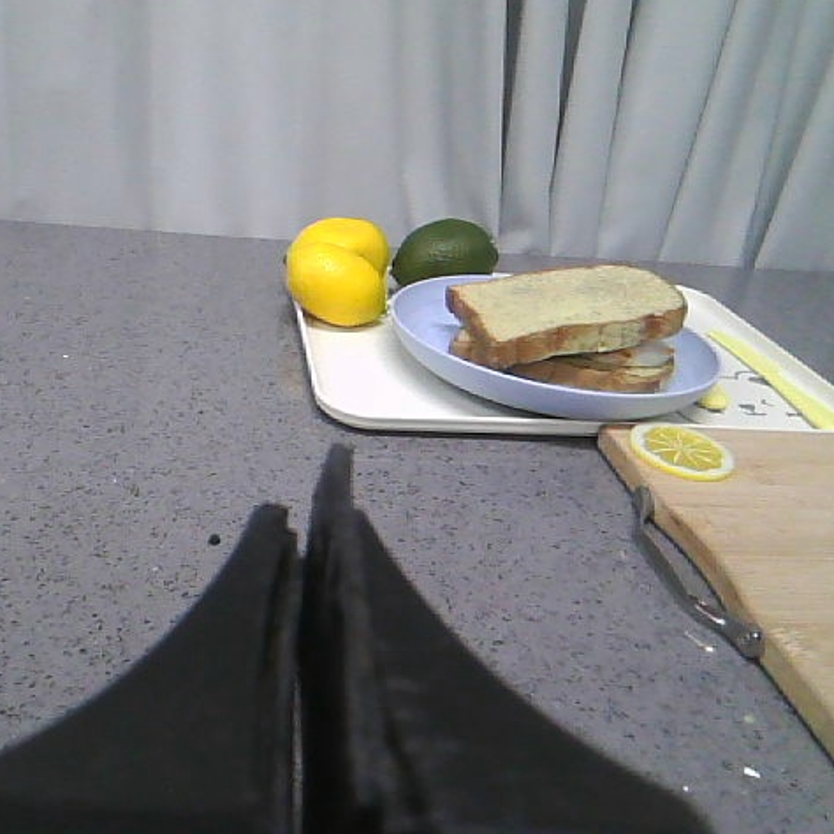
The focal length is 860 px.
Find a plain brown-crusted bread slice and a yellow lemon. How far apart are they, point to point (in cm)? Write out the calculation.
Plain brown-crusted bread slice: pixel (534, 315), depth ≈ 55.6 cm
Yellow lemon: pixel (335, 284), depth ≈ 62.2 cm
Offset across the image ≈ 13.0 cm
Depth offset = 62.2 − 55.6 = 6.6 cm
Total distance = √(offset across the image² + depth offset²) = √(13.0² + 6.6²) = 14.6 cm
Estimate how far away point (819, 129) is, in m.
0.844
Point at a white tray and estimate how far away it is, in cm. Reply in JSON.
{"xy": [370, 384], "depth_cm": 57.3}
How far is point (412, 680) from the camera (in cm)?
7.6
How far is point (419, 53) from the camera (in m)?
0.769
